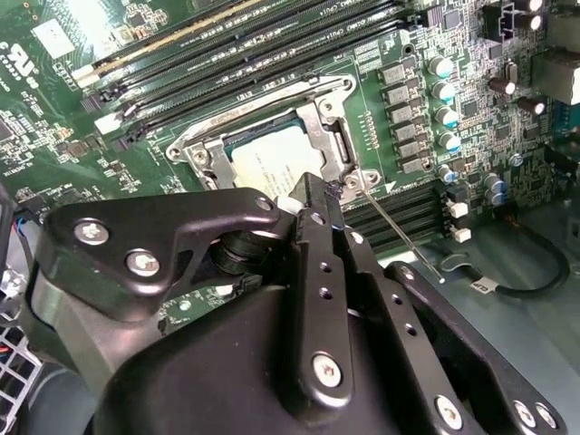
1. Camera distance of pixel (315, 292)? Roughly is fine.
8 centimeters
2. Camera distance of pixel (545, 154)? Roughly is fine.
21 centimeters
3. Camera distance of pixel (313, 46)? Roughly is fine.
16 centimeters
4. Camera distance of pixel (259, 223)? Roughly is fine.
10 centimeters
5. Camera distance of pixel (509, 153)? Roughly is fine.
20 centimeters
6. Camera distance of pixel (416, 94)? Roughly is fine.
18 centimeters
